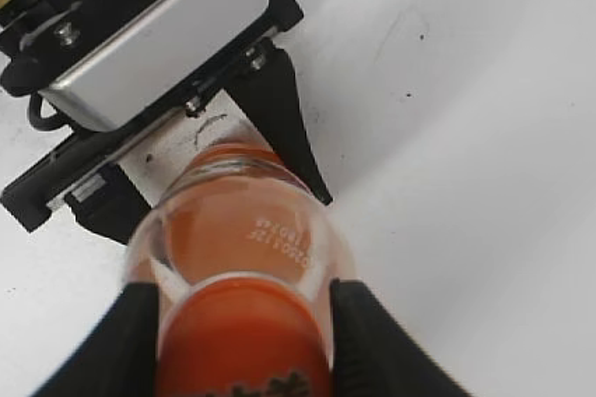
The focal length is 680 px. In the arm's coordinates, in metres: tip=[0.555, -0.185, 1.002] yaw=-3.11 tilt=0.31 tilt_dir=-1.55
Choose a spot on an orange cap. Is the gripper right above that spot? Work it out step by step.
Orange cap: pixel (244, 378)
Spot straight below the gripper: (247, 339)
Gap right in the picture ≈ -0.001 m
Gap up in the picture ≈ -0.001 m
Picture right, in the arm's axes = (cos(yaw), sin(yaw)) = (cos(-3.11), sin(-3.11)) = (-1.000, -0.032)
Picture up, in the arm's axes = (-sin(yaw), cos(yaw)) = (0.032, -1.000)
Move = gap right × picture right + gap up × picture up = -0.001 × (-1.000, -0.032) + (-0.001) × (0.032, -1.000) = (0.001, 0.001) m
New position = tip + move = (0.555, -0.185) + (0.001, 0.001) = (0.556, -0.184) m
Length of the move = √(0.001² + 0.001²) = 0.001 m
Lined up (within 0.02 m)? 0.001 < 0.02, so yes
